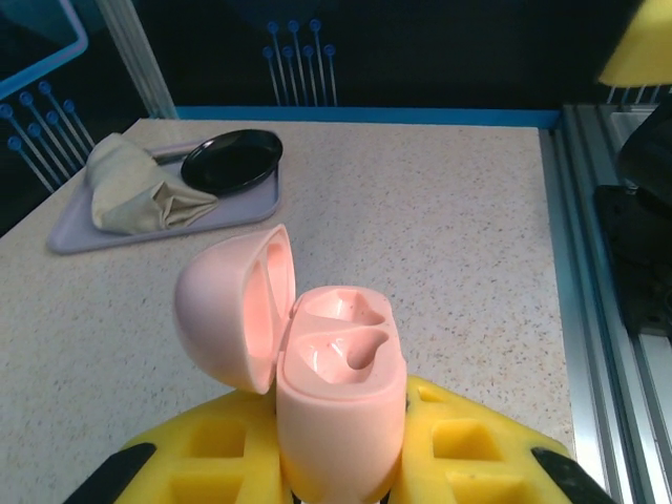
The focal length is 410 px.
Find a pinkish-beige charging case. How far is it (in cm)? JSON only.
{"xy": [341, 410], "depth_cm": 5.4}
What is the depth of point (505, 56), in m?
0.598
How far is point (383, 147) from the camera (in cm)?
60.0
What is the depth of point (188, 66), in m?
0.753
